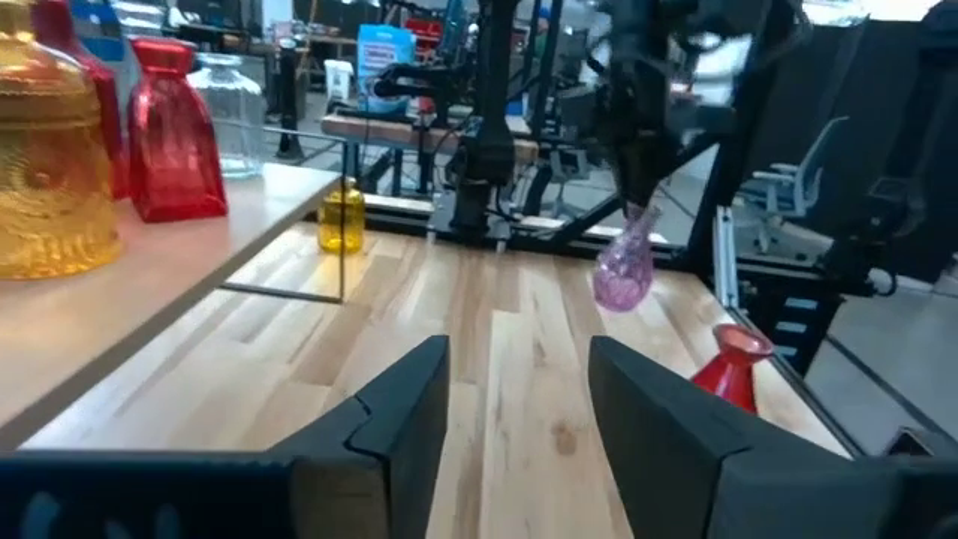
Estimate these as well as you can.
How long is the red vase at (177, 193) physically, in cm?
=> Judging from the image, the red vase at (177, 193) is about 11.0 centimetres long.
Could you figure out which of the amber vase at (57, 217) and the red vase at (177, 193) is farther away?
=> Of the pair the amber vase at (57, 217) and the red vase at (177, 193), the one farther out is the red vase.
